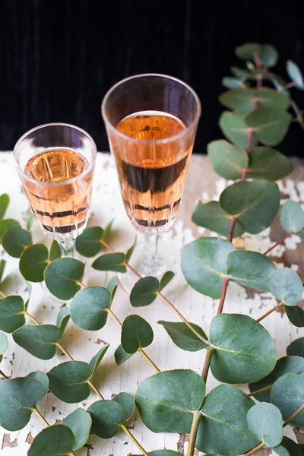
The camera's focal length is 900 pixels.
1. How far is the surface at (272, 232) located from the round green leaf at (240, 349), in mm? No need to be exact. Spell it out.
One hundred sixty-three millimetres.
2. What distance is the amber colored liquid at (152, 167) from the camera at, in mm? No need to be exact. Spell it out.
Five hundred eighty-nine millimetres.
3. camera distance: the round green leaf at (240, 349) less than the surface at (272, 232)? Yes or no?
Yes.
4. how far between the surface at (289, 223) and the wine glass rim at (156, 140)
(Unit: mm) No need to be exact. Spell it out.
One hundred forty-eight millimetres.
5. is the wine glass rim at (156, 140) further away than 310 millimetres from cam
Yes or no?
Yes.
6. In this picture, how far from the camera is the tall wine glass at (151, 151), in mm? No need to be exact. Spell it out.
Five hundred seventy-seven millimetres.
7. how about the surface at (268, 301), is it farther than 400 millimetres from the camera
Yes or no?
Yes.
